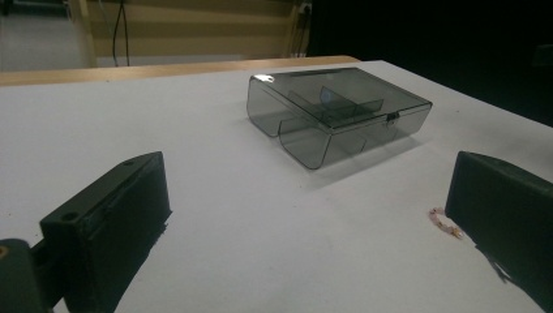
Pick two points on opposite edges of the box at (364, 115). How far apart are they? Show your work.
Physical size ~ 20.5 cm
Edges: (255, 124), (429, 110)
Size in the image = sqrt((429 - 255)**2 + (124 - 110)**2) = 175 px
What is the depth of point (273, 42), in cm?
185.1
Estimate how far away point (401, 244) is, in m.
0.208
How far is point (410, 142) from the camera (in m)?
0.354
